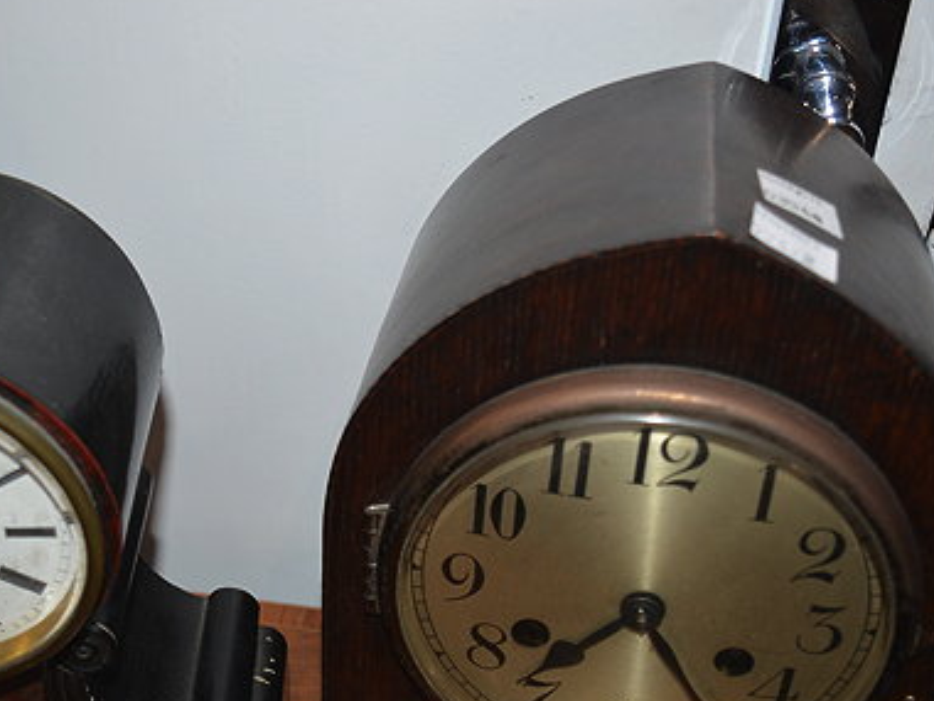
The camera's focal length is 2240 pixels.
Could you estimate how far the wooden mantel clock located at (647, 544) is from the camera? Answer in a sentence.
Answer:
From the lens, the wooden mantel clock located at (647, 544) is about 67.4 centimeters away.
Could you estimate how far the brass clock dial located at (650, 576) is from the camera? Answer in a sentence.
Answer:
From the lens, the brass clock dial located at (650, 576) is about 68.1 centimeters away.
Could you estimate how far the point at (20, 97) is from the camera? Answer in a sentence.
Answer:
From the lens, the point at (20, 97) is about 83.3 centimeters away.
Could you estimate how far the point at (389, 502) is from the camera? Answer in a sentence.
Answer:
From the lens, the point at (389, 502) is about 68.7 centimeters away.
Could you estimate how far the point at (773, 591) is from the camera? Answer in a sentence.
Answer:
From the lens, the point at (773, 591) is about 67.7 centimeters away.
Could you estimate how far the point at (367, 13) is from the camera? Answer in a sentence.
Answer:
From the lens, the point at (367, 13) is about 78.7 centimeters away.
